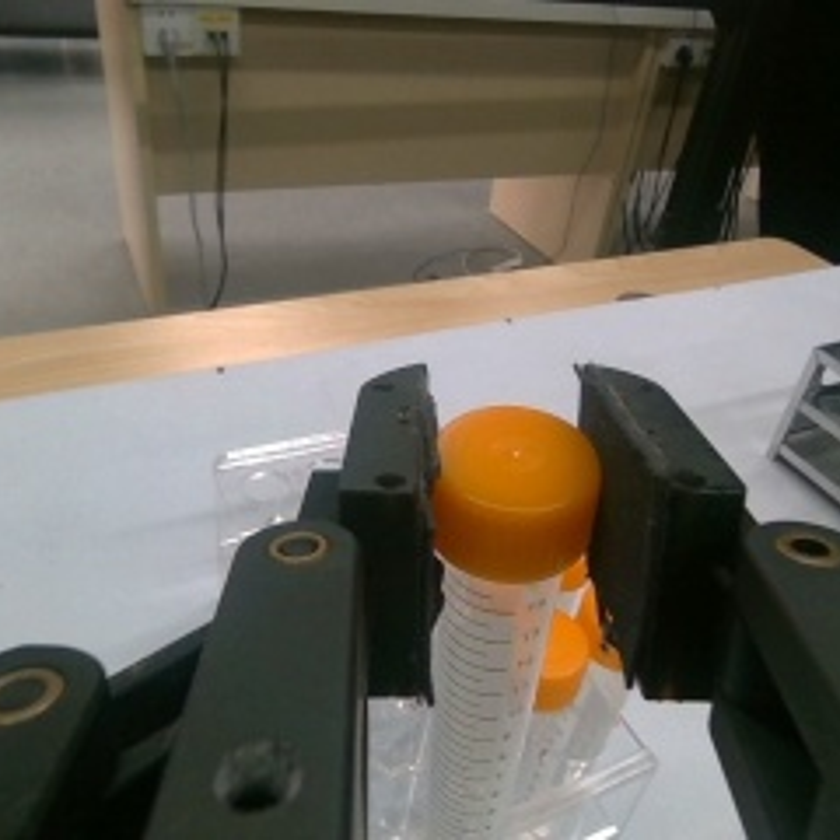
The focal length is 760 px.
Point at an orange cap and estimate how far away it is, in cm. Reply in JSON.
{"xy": [523, 474], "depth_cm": 9.5}
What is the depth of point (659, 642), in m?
0.083
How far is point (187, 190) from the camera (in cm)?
154.4
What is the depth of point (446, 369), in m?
0.470
